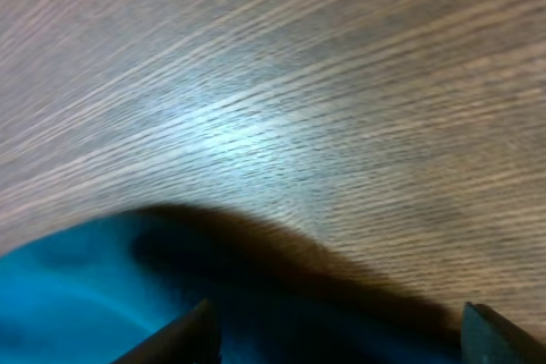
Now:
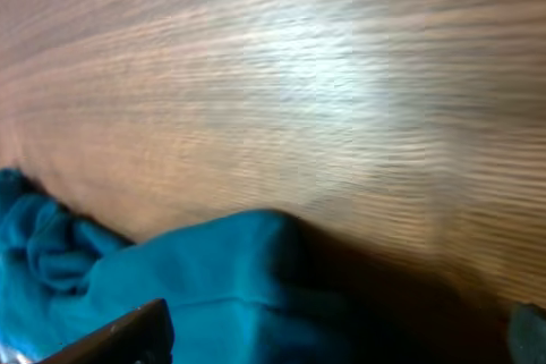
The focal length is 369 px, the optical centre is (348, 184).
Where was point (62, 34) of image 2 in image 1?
out of view
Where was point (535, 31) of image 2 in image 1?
[322, 121]
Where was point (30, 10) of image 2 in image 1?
out of view
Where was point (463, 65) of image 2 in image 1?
[290, 151]
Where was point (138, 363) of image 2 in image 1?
on the gripper
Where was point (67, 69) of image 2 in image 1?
out of view
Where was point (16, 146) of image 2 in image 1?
out of view
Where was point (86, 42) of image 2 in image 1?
out of view
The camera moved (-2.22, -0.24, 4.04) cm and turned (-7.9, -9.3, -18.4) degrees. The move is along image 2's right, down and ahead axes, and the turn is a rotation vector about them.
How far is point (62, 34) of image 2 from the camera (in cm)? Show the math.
Same point in image 1: out of view, so can't triangulate
Estimated depth ≈ 23.8 cm
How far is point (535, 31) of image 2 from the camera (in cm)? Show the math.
Same point in image 1: (322, 121)
Lens distortion: small
With the camera's turn undone = (322, 121) rotated by (7.9, 9.3, 18.4) degrees = (412, 72)
Disparity in x = 412 − 535 = -123 px
Pixels from centre = 412 − 348 = 64 px
Depth = (focal length × move right − pixels from centre × move ahead) / disparity = (369 × (-2.22) − 64 × 4.04) / (-123) = (-819.18 − 258.56) / (-123) = -1077.74 / (-123) = 8.8 cm
